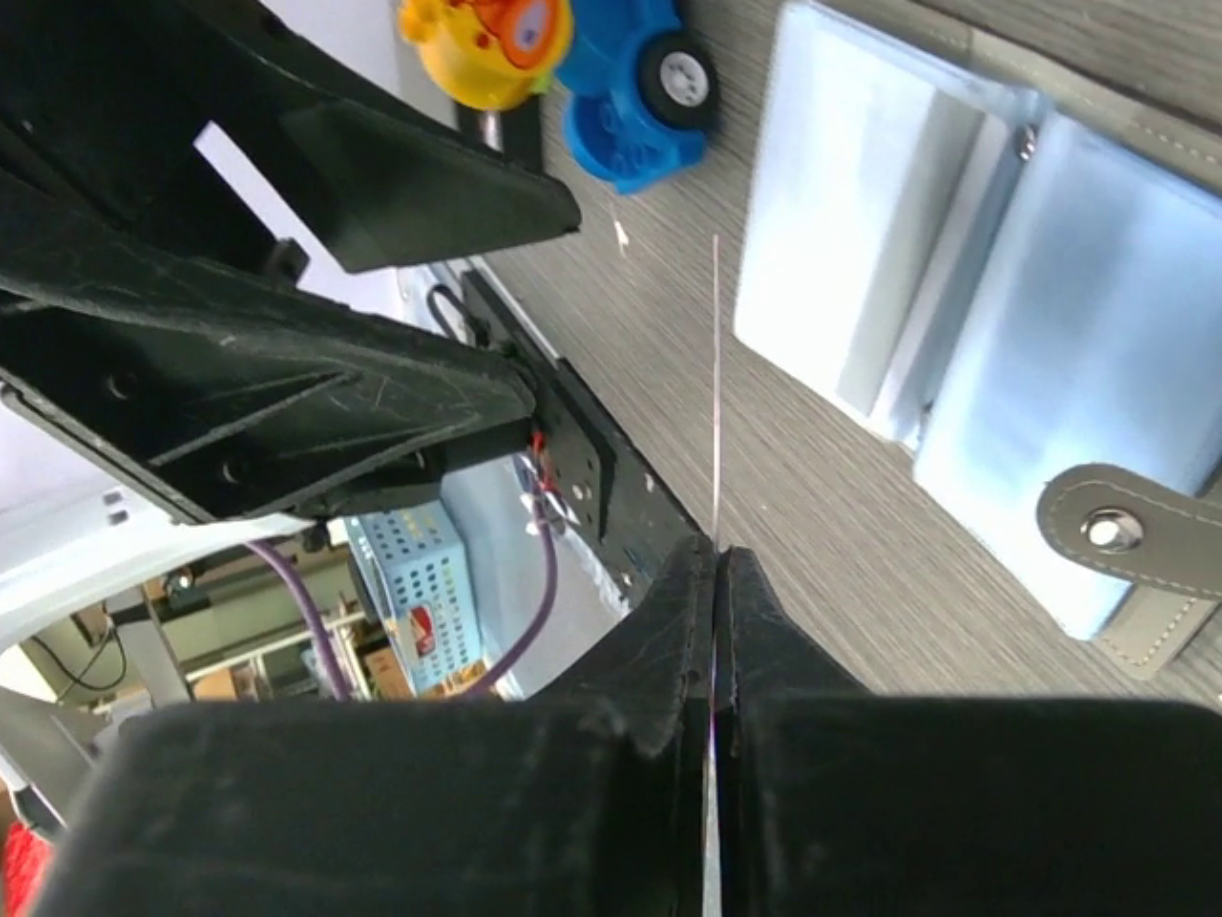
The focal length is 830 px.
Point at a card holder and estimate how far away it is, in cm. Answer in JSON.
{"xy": [1171, 314], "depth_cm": 14.6}
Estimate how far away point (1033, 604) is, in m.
0.211
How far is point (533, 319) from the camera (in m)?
0.470
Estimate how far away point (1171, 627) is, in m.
0.170
